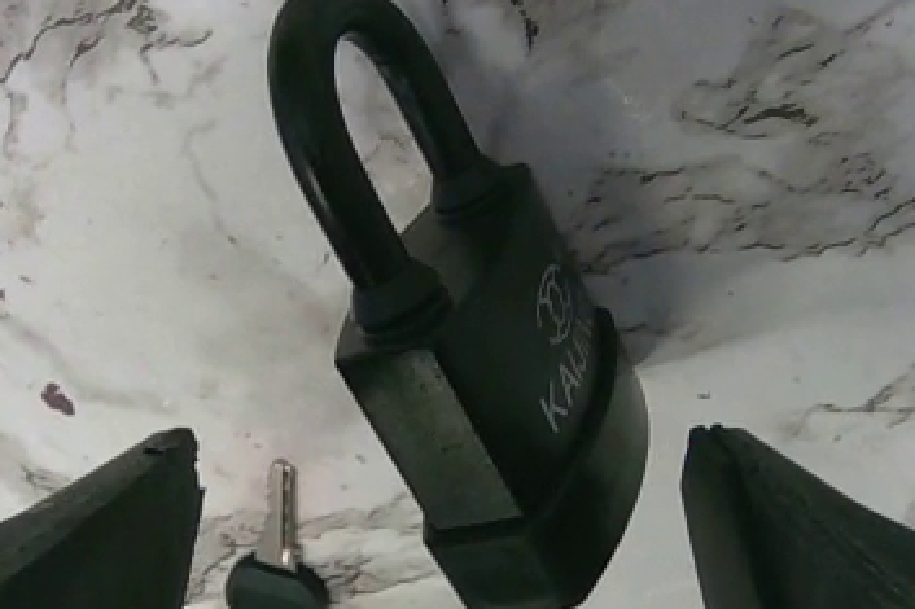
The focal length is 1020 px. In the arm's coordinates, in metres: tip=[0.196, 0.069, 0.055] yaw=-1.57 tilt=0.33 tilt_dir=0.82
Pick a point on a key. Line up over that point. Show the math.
Key: at (276, 594)
Where the gripper would land: (447, 456)
Error right in the image ≈ -0.061 m
Error up in the image ≈ -0.100 m
Image right, in the arm's axes = (cos(yaw), sin(yaw)) = (cos(-1.57), sin(-1.57)) = (0.001, -1.000)
Image up, in the arm's axes = (-sin(yaw), cos(yaw)) = (1.000, 0.001)
Move = error right × image right + error up × image up = -0.061 × (0.001, -1.000) + (-0.100) × (1.000, 0.001) = (-0.100, 0.061) m
Target = tip + move = (0.196, 0.069) + (-0.100, 0.061) = (0.096, 0.130) m
Distance to move = √((-0.100)² + 0.061²) = 0.117 m
Lined up to begin with (within 0.02 m)? 0.117 ≥ 0.02, so no
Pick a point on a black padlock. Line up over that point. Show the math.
Black padlock: at (493, 382)
Where the gripper would land: (447, 456)
Error right in the image ≈ 0.008 m
Error up in the image ≈ 0.019 m
Image right, in the arm's axes = (cos(yaw), sin(yaw)) = (cos(-1.57), sin(-1.57)) = (0.001, -1.000)
Image up, in the arm's axes = (-sin(yaw), cos(yaw)) = (1.000, 0.001)
Move = error right × image right + error up × image up = 0.008 × (0.001, -1.000) + 0.019 × (1.000, 0.001) = (0.019, -0.008) m
Target = tip + move = (0.196, 0.069) + (0.019, -0.008) = (0.215, 0.061) m
Distance to move = √(0.019² + (-0.008)²) = 0.021 m
Lined up to begin with (within 0.02 m)? 0.021 ≥ 0.02, so no
